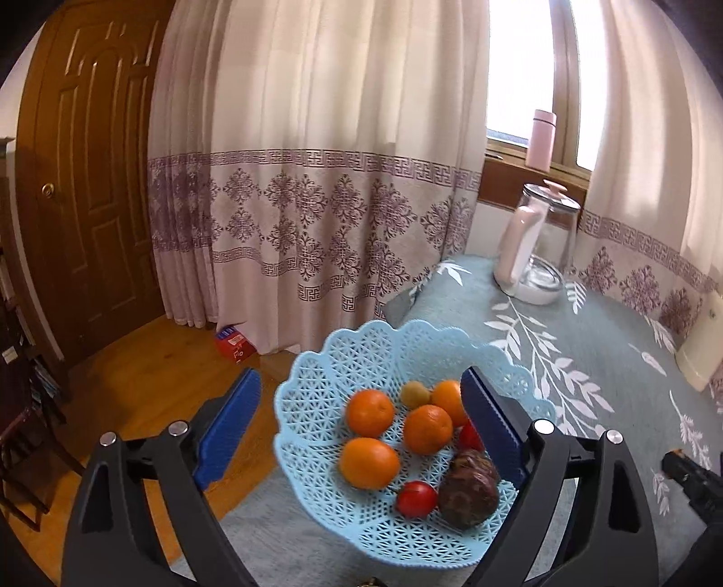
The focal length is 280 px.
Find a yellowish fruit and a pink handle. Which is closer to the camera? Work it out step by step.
Yellowish fruit: at (415, 394), depth ~ 22.9 cm
Pink handle: at (518, 244), depth ~ 36.1 cm
Comparison: 22.9 < 36.1
Closer to the camera: yellowish fruit
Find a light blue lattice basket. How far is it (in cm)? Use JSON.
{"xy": [384, 347], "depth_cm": 25.8}
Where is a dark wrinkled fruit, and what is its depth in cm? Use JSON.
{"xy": [467, 489], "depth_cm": 12.9}
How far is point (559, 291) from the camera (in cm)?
41.2
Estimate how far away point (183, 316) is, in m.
1.303
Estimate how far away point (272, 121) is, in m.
0.730
